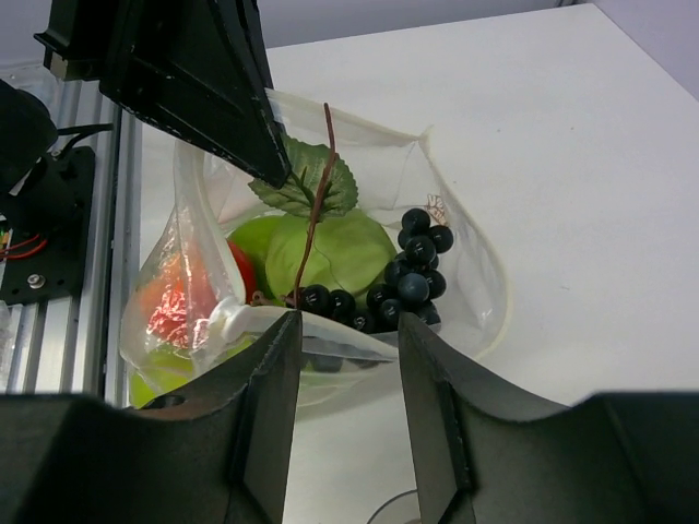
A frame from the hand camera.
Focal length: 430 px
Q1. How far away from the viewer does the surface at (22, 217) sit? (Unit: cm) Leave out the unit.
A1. 40.0

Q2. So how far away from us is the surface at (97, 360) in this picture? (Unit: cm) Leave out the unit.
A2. 37.1

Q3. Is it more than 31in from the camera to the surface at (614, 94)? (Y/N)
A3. N

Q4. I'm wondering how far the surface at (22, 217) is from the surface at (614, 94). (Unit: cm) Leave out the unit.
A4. 70.6

